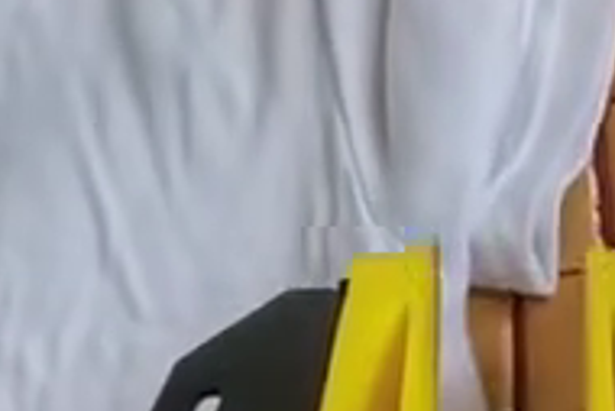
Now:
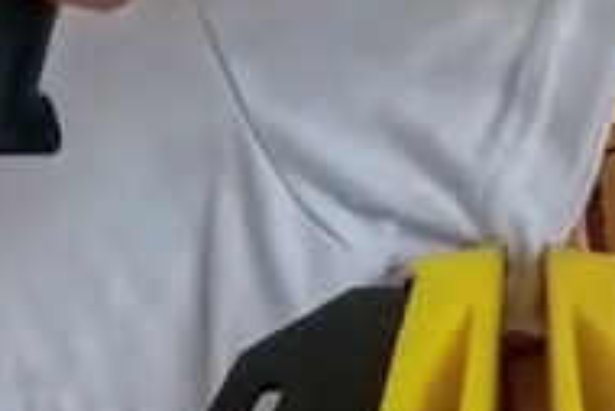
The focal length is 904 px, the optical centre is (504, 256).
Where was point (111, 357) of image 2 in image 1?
hidden
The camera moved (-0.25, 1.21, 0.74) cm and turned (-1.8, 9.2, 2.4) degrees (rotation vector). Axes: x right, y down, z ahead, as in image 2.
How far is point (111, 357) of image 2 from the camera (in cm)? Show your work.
Match in image 1: hidden, so can't triangulate
Depth ≈ 20.4 cm
